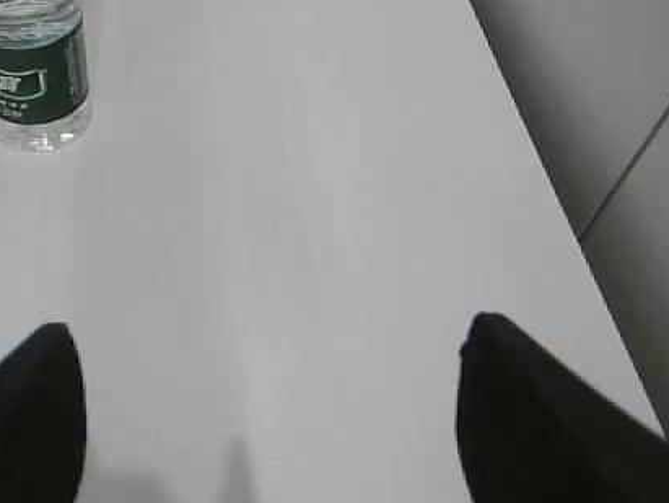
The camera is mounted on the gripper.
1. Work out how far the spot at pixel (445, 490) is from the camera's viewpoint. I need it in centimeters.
about 36.1 centimeters
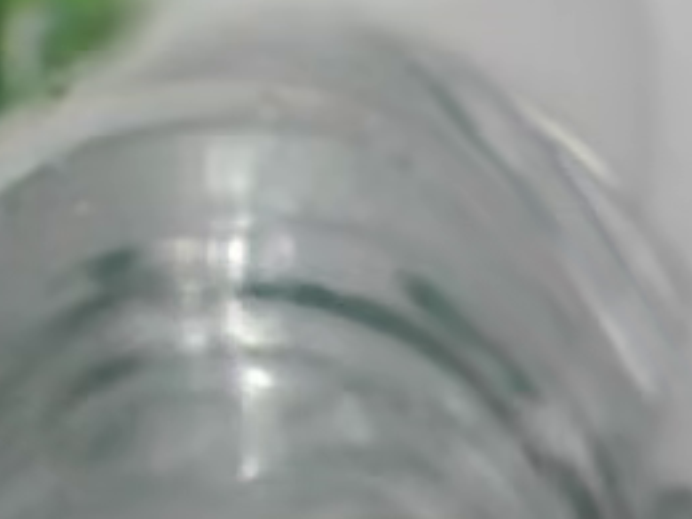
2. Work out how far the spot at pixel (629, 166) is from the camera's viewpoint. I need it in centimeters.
about 21.2 centimeters
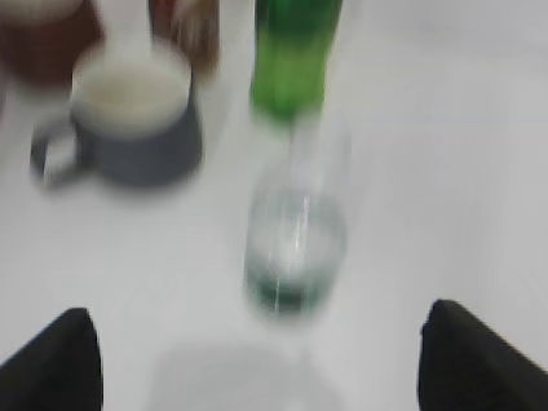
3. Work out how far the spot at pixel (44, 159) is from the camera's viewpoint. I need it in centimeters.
about 47.0 centimeters
